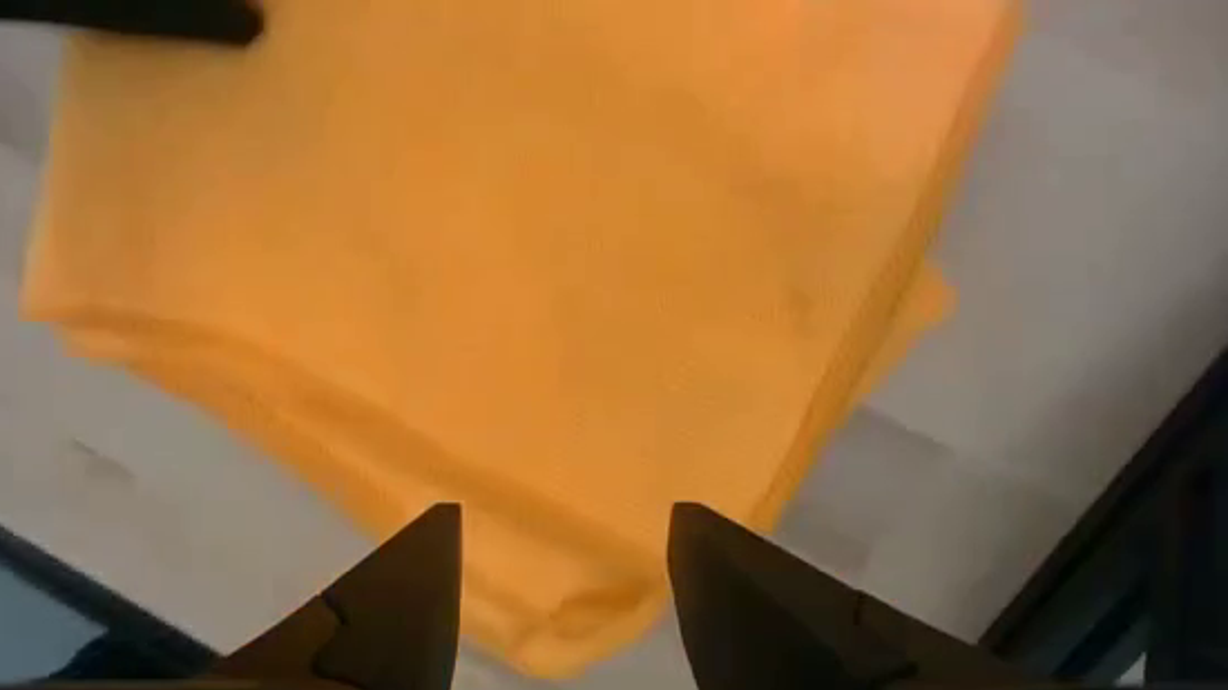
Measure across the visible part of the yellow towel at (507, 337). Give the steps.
True size ≈ 24.1 cm
Edges: (68, 337), (912, 337)
Size in the image = 912 - 68 = 844 px
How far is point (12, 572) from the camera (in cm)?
29.7
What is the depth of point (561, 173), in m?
0.180
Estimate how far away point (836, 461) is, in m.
0.199
